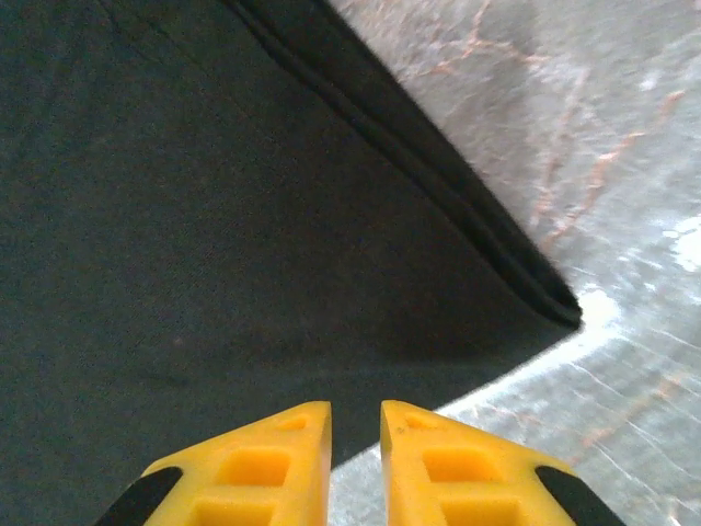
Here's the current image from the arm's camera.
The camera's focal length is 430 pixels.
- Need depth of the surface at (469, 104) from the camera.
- 95 mm
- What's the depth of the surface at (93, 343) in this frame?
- 153 mm
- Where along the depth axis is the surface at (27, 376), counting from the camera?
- 169 mm
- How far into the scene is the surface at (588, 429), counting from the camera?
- 121 mm
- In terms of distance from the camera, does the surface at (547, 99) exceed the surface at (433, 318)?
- Nope
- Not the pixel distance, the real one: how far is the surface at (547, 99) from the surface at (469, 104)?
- 16 mm
